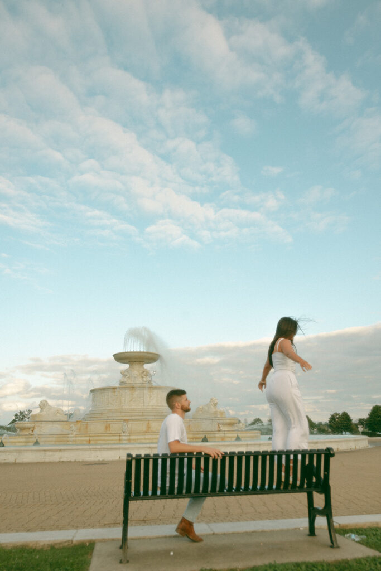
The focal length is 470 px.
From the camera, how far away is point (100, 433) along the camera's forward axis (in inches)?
997

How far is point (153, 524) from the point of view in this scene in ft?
19.4

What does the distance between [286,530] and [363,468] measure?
8.52 m

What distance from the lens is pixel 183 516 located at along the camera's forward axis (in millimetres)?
4828

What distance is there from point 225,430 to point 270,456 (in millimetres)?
21029

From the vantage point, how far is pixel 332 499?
7.55 metres

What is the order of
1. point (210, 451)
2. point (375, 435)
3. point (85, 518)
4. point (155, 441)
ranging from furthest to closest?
point (375, 435)
point (155, 441)
point (85, 518)
point (210, 451)

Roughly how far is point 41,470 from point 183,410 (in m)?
10.7

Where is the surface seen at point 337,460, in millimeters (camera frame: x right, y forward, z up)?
(4927, 15641, -5851)

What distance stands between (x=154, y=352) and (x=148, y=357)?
827mm

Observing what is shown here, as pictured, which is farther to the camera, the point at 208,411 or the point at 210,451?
the point at 208,411

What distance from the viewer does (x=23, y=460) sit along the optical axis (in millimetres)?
16922

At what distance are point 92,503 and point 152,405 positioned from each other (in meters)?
21.0

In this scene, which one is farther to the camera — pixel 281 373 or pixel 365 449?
pixel 365 449

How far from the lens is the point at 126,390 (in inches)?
1128

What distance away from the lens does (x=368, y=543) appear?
4.71m

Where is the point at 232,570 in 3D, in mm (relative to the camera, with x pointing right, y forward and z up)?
(354, 3959, -2416)

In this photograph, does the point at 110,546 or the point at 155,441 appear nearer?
the point at 110,546

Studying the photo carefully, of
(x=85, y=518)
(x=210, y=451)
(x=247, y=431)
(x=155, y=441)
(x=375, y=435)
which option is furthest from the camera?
(x=375, y=435)

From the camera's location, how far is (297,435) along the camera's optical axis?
16.2 feet

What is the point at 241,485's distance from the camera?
4570 millimetres

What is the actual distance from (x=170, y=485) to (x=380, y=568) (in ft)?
6.17

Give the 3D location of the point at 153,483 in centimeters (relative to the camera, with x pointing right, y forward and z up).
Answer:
(-34, 434, -184)
